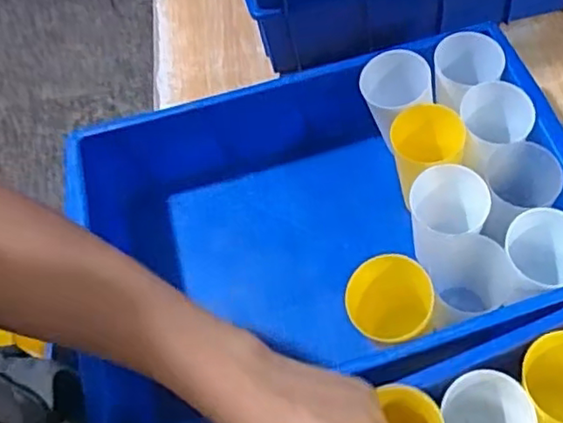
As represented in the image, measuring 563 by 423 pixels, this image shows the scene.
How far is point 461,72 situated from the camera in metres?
0.567

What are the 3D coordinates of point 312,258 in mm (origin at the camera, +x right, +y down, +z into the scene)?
(31, 43, 594)

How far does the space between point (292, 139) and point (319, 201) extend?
0.069 m

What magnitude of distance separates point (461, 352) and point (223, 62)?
431 mm

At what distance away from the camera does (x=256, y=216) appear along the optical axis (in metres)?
0.622

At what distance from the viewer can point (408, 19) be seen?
666 mm

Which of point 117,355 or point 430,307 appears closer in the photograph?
point 117,355

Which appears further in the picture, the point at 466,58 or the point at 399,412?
the point at 466,58

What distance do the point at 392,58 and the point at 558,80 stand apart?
224 mm

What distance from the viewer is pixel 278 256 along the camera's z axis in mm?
600

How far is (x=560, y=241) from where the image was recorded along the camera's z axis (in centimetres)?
48.7

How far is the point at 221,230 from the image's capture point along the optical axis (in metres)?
0.619

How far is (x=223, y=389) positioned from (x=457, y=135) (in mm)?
316

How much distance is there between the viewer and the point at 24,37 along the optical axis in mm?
1851

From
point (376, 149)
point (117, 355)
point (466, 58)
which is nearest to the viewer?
point (117, 355)

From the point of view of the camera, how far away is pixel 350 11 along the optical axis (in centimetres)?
64.3

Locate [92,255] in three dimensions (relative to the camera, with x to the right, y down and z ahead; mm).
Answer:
(-101, 23, 371)

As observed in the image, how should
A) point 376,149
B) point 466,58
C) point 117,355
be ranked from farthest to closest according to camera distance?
point 376,149 → point 466,58 → point 117,355

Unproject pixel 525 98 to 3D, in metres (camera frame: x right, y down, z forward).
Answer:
(0.213, -0.098, 0.513)

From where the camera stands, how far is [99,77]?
1685mm

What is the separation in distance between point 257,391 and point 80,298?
4.23 inches

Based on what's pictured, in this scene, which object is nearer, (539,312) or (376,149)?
(539,312)

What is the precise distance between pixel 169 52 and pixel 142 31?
1.130 meters
